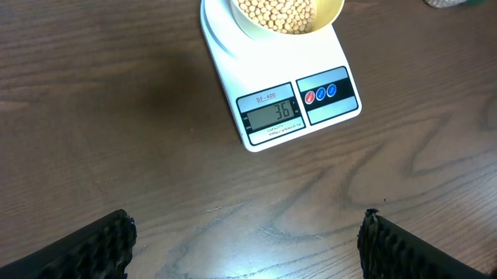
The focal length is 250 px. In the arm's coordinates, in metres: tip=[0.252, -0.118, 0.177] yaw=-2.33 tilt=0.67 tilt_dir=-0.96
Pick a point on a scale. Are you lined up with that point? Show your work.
Scale: at (289, 84)
Going straight down, the gripper lands at: (222, 204)
Error right in the image ≈ 0.069 m
Error up in the image ≈ 0.133 m
Image right, in the arm's axes = (cos(yaw), sin(yaw)) = (cos(-2.33), sin(-2.33)) = (-0.688, -0.725)
Image up, in the arm's axes = (-sin(yaw), cos(yaw)) = (0.725, -0.688)
Move = error right · image right + error up · image up = 0.069 · (-0.688, -0.725) + 0.133 · (0.725, -0.688) = (0.049, -0.142) m
Target = tip + move = (0.252, -0.118) + (0.049, -0.142) = (0.301, -0.260) m
Length of the move = √(0.049² + (-0.142)²) = 0.150 m
Lined up (within 0.02 m)? 0.150 ≥ 0.02, so no
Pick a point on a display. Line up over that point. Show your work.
Display: at (273, 113)
Going straight down, the gripper lands at: (222, 204)
Error right in the image ≈ 0.052 m
Error up in the image ≈ 0.099 m
Image right, in the arm's axes = (cos(yaw), sin(yaw)) = (cos(-2.33), sin(-2.33)) = (-0.688, -0.725)
Image up, in the arm's axes = (-sin(yaw), cos(yaw)) = (0.725, -0.688)
Move = error right · image right + error up · image up = 0.052 · (-0.688, -0.725) + 0.099 · (0.725, -0.688) = (0.036, -0.106) m
Target = tip + move = (0.252, -0.118) + (0.036, -0.106) = (0.288, -0.224) m
Length of the move = √(0.036² + (-0.106)²) = 0.112 m
Lined up before the move (within 0.02 m)? 0.112 ≥ 0.02, so no
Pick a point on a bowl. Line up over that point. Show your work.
Bowl: at (247, 26)
Going straight down, the gripper lands at: (222, 204)
Error right in the image ≈ 0.014 m
Error up in the image ≈ 0.167 m
Image right, in the arm's axes = (cos(yaw), sin(yaw)) = (cos(-2.33), sin(-2.33)) = (-0.688, -0.725)
Image up, in the arm's axes = (-sin(yaw), cos(yaw)) = (0.725, -0.688)
Move = error right · image right + error up · image up = 0.014 · (-0.688, -0.725) + 0.167 · (0.725, -0.688) = (0.111, -0.125) m
Target = tip + move = (0.252, -0.118) + (0.111, -0.125) = (0.363, -0.243) m
Length of the move = √(0.111² + (-0.125)²) = 0.167 m
Lined up before the move (within 0.02 m)? 0.167 ≥ 0.02, so no
